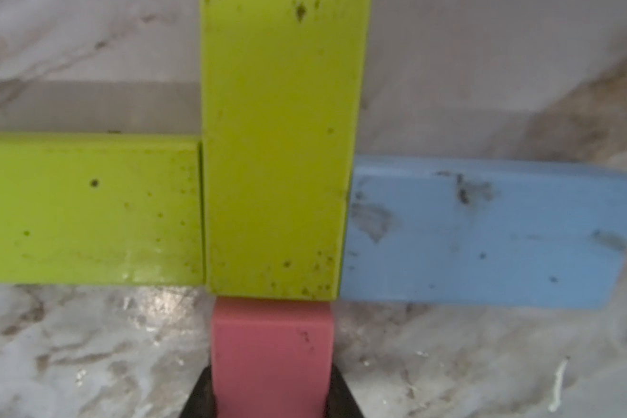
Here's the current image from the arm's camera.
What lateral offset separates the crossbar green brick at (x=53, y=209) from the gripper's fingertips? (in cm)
left 4.5 centimeters
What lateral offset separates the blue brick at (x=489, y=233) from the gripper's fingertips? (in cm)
right 4.5 centimeters
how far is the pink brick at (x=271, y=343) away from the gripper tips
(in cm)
3.0 centimeters
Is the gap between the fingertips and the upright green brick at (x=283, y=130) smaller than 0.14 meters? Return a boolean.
true
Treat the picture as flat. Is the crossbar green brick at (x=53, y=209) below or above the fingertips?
above
